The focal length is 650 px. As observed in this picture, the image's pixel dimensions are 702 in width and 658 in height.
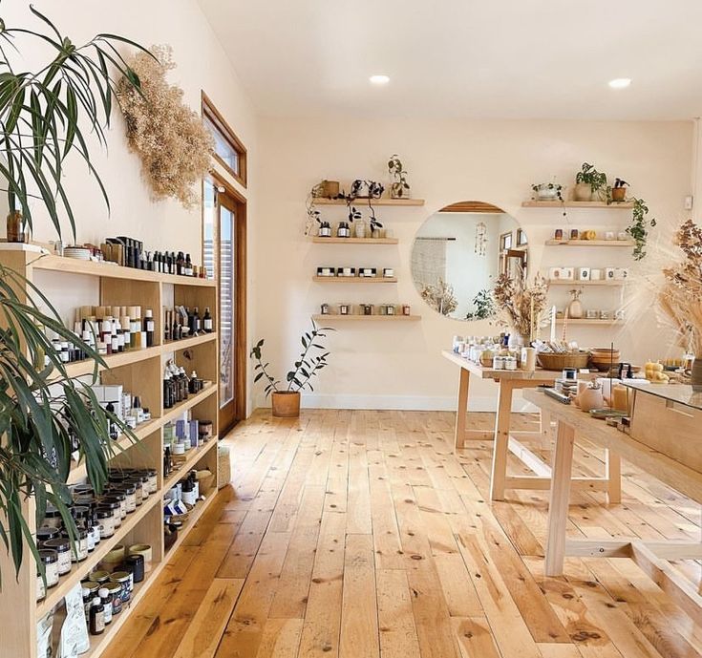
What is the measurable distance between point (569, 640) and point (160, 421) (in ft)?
5.46

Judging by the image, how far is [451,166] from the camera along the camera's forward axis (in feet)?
20.8

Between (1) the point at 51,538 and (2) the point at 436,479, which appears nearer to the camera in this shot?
(1) the point at 51,538

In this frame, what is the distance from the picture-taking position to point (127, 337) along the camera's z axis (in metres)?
2.36

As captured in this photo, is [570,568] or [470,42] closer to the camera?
[570,568]

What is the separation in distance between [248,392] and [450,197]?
274 cm

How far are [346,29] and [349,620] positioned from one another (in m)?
3.60

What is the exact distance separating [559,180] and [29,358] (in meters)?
5.76

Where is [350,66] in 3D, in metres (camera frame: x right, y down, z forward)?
(-0.01, -2.01, 4.94)

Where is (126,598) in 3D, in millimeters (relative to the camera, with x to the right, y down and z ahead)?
(-770, 924, 2219)

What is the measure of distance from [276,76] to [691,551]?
4389mm

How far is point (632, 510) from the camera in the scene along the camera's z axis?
3502mm

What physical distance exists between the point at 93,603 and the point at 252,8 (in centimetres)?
341

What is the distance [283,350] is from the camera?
648 cm

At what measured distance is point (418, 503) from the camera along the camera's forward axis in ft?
11.6

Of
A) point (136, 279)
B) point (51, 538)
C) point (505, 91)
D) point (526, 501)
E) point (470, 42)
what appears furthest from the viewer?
point (505, 91)

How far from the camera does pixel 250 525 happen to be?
3156mm

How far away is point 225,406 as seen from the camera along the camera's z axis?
17.8ft

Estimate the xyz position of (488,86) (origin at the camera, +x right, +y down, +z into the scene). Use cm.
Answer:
(114, -201, 535)

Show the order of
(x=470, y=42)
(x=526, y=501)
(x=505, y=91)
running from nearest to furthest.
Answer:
(x=526, y=501), (x=470, y=42), (x=505, y=91)

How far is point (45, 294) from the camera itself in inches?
83.4

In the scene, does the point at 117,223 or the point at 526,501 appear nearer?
the point at 117,223

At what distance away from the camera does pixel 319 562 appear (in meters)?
2.72
